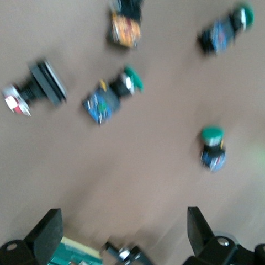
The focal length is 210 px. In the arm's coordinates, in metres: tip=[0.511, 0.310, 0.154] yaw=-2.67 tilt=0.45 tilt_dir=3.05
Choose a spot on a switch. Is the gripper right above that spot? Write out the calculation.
Switch: at (71, 254)
Going straight down, the gripper lands at: (88, 140)
Error right in the picture ≈ -0.044 m
Error up in the picture ≈ -0.166 m
Picture right, in the arm's axes = (cos(yaw), sin(yaw)) = (cos(-2.67), sin(-2.67)) = (-0.891, -0.454)
Picture up, in the arm's axes = (-sin(yaw), cos(yaw)) = (0.454, -0.891)
Move = error right × picture right + error up × picture up = -0.044 × (-0.891, -0.454) + (-0.166) × (0.454, -0.891) = (-0.036, 0.168) m
Goal = tip + move = (0.511, 0.310) + (-0.036, 0.168) = (0.475, 0.478) m
Length of the move = √((-0.036)² + 0.168²) = 0.172 m
Lined up (within 0.02 m)? 0.172 ≥ 0.02, so no
